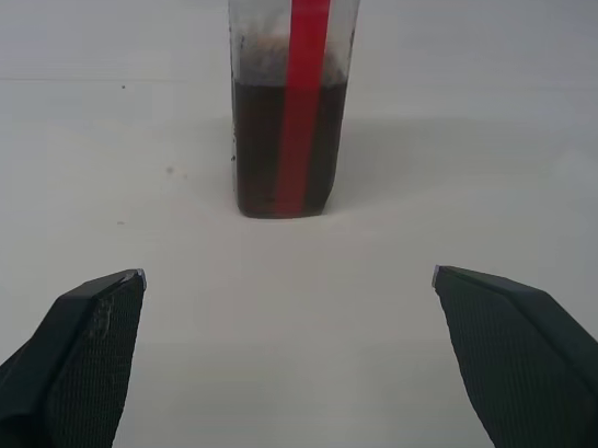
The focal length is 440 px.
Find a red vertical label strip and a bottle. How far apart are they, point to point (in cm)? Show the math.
Red vertical label strip: at (297, 72), depth ~ 15.6 cm
Bottle: at (292, 25), depth ~ 14.8 cm
Offset in the image plane ~ 1.3 cm
Depth offset = 15.6 - 14.8 = 0.8 cm
Straight-line distance = sqrt(offset in the image plane**2 + depth offset**2) = sqrt(1.3**2 + 0.8**2) = 1.5 cm
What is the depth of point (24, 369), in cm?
6.2
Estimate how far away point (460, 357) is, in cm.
9.2
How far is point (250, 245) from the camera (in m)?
0.18
